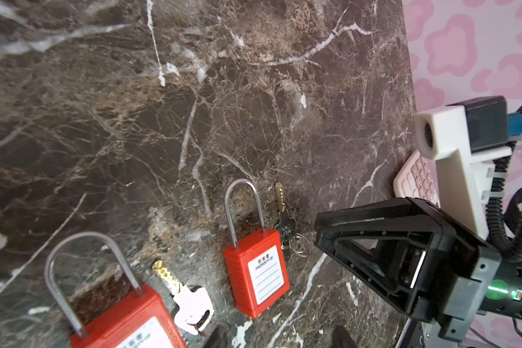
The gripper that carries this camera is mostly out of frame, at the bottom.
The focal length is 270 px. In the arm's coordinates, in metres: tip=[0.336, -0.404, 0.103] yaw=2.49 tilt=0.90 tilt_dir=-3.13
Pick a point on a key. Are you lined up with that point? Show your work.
Key: at (194, 314)
Spot straight below the gripper: (167, 286)
Offset right in the picture ≈ 0.017 m
Offset up in the picture ≈ -0.019 m
Picture right, in the arm's axes = (cos(yaw), sin(yaw)) = (cos(2.49), sin(2.49)) = (-0.795, 0.606)
Picture up, in the arm's axes = (-sin(yaw), cos(yaw)) = (-0.606, -0.795)
Move = offset right × picture right + offset up × picture up = 0.017 × (-0.795, 0.606) + (-0.019) × (-0.606, -0.795) = (-0.002, 0.025) m
Goal = tip + move = (0.336, -0.404) + (-0.002, 0.025) = (0.334, -0.379) m
Distance to move = √((-0.002)² + 0.025²) = 0.025 m
Lined up (within 0.02 m)? 0.025 ≥ 0.02, so no
